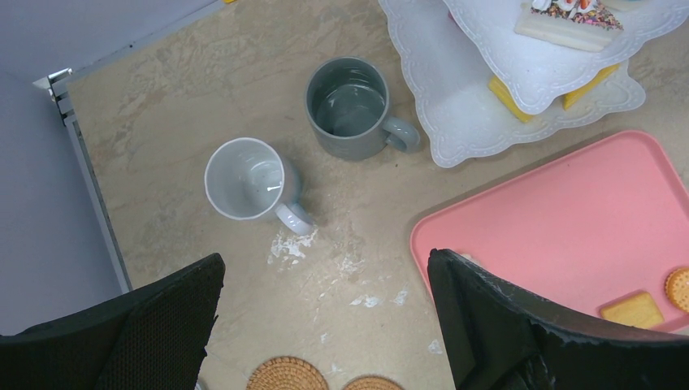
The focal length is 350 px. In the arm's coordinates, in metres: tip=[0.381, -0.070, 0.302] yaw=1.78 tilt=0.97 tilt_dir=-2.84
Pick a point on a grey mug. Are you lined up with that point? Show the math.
Grey mug: pixel (338, 99)
Where the gripper would land if lowered straight down: (372, 249)
Offset right in the image ≈ -0.038 m
Offset up in the image ≈ 0.180 m
Image right, in the arm's axes = (cos(yaw), sin(yaw)) = (cos(1.78), sin(1.78)) = (-0.208, 0.978)
Image up, in the arm's axes = (-sin(yaw), cos(yaw)) = (-0.978, -0.208)
Move = offset right · image right + offset up · image up = -0.038 · (-0.208, 0.978) + 0.180 · (-0.978, -0.208) = (-0.168, -0.075) m
Target = tip + move = (0.381, -0.070) + (-0.168, -0.075) = (0.213, -0.145) m
Distance to move = √((-0.168)² + (-0.075)²) = 0.184 m
Lined up (within 0.02 m)? 0.184 ≥ 0.02, so no
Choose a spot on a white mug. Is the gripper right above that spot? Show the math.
White mug: pixel (252, 178)
Where the gripper would land if lowered straight down: (372, 249)
Offset right in the image ≈ -0.152 m
Offset up in the image ≈ 0.089 m
Image right, in the arm's axes = (cos(yaw), sin(yaw)) = (cos(1.78), sin(1.78)) = (-0.208, 0.978)
Image up, in the arm's axes = (-sin(yaw), cos(yaw)) = (-0.978, -0.208)
Move = offset right · image right + offset up · image up = -0.152 · (-0.208, 0.978) + 0.089 · (-0.978, -0.208) = (-0.055, -0.167) m
Target = tip + move = (0.381, -0.070) + (-0.055, -0.167) = (0.326, -0.237) m
Distance to move = √((-0.055)² + (-0.167)²) = 0.176 m
Lined up (within 0.02 m)? 0.176 ≥ 0.02, so no
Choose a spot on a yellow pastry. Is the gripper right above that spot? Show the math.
Yellow pastry: pixel (632, 312)
Where the gripper would land if lowered straight down: (372, 249)
Offset right in the image ≈ 0.289 m
Offset up in the image ≈ -0.066 m
Image right, in the arm's axes = (cos(yaw), sin(yaw)) = (cos(1.78), sin(1.78)) = (-0.208, 0.978)
Image up, in the arm's axes = (-sin(yaw), cos(yaw)) = (-0.978, -0.208)
Move = offset right · image right + offset up · image up = 0.289 · (-0.208, 0.978) + (-0.066) · (-0.978, -0.208) = (0.004, 0.296) m
Target = tip + move = (0.381, -0.070) + (0.004, 0.296) = (0.385, 0.226) m
Distance to move = √(0.004² + 0.296²) = 0.296 m
Lined up (within 0.02 m)? 0.296 ≥ 0.02, so no
